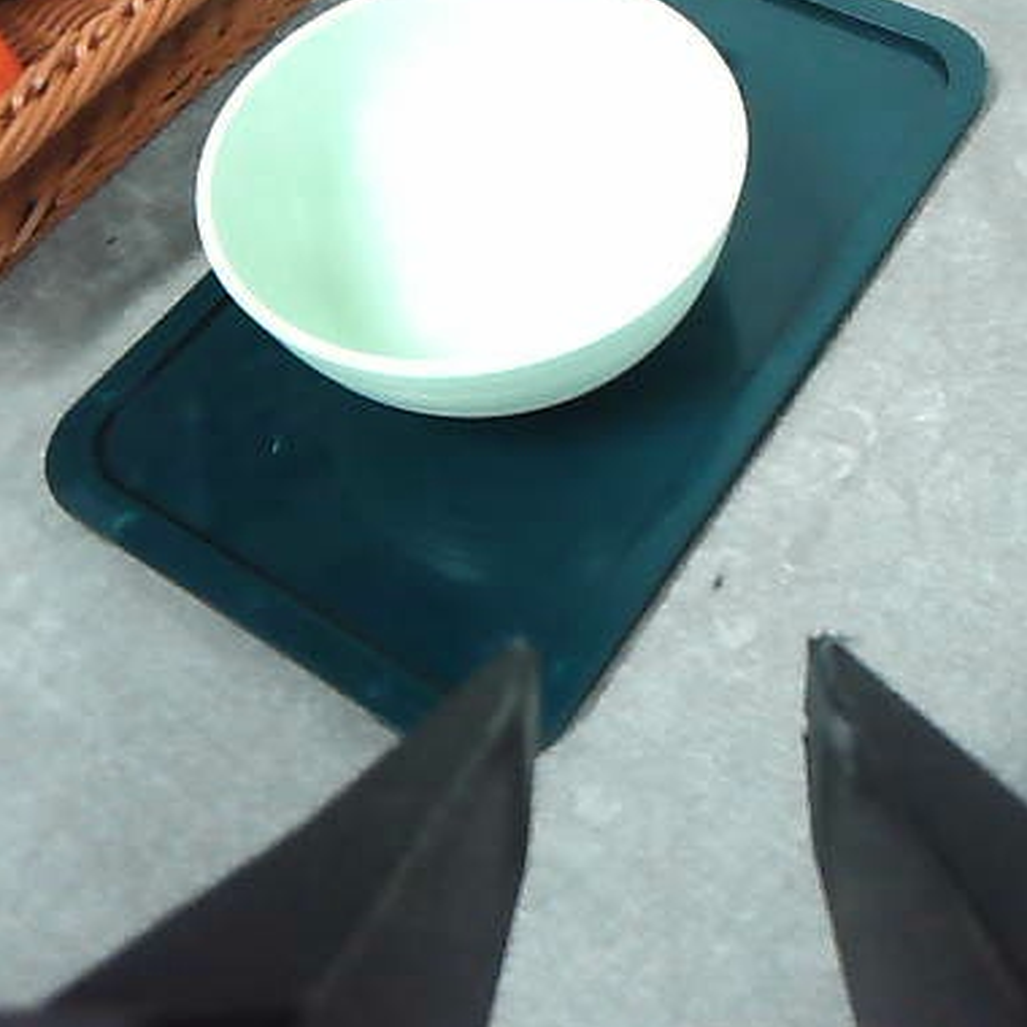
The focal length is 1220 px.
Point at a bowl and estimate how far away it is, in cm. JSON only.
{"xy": [466, 195], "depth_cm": 35.1}
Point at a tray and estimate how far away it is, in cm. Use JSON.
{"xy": [382, 541], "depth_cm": 31.0}
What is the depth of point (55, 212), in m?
0.368
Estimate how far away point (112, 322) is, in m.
0.355
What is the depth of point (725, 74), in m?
0.307
